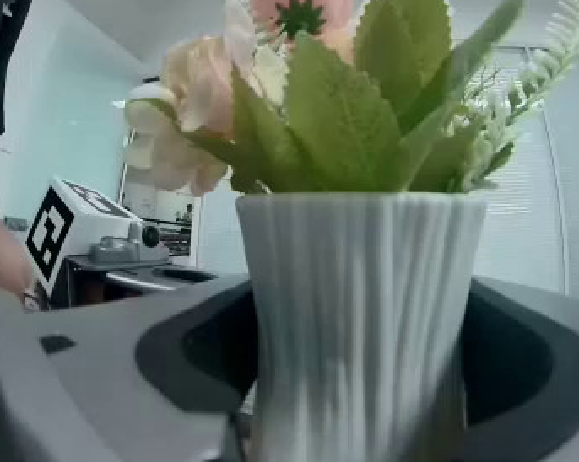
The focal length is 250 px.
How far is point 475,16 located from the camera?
975 millimetres

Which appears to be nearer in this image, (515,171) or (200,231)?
(515,171)

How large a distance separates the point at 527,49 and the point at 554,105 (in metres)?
0.431

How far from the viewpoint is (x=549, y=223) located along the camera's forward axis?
0.964 m

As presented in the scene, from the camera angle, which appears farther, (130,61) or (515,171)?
(130,61)

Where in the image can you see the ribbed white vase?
(357, 363)

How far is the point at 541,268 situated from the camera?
1004 millimetres

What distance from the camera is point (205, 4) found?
174.7 cm

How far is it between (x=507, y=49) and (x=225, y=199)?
2.082 meters

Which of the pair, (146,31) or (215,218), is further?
(146,31)

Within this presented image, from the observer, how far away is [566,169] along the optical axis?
0.888 metres

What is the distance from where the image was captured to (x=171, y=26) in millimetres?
1887

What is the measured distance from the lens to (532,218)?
1.001 meters

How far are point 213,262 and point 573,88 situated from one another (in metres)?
2.559

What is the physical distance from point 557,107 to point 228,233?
2.185 meters

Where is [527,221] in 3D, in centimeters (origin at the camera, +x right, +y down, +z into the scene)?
(124.4, 4.1, 101.5)

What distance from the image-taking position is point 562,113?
85.0 centimetres

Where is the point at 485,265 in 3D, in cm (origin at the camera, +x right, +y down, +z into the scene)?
(98.5, 24.5, 111.5)
